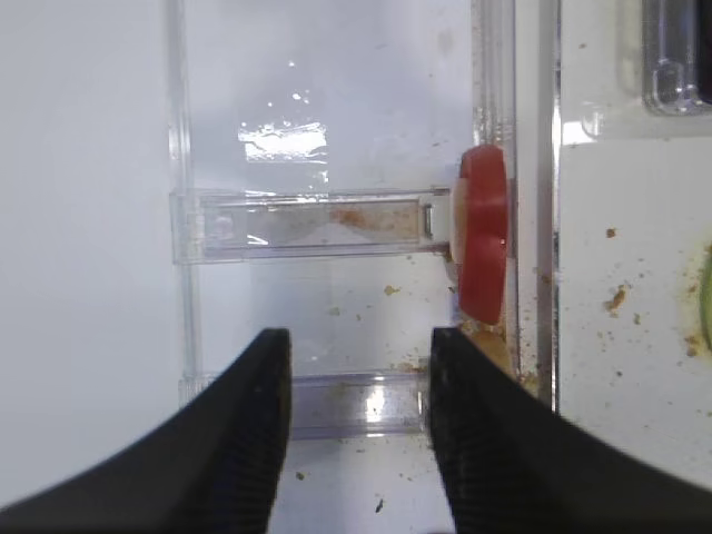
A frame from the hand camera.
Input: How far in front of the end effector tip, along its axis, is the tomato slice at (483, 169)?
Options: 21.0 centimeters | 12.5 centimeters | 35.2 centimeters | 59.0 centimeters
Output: 12.5 centimeters
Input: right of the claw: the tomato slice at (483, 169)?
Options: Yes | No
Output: Yes
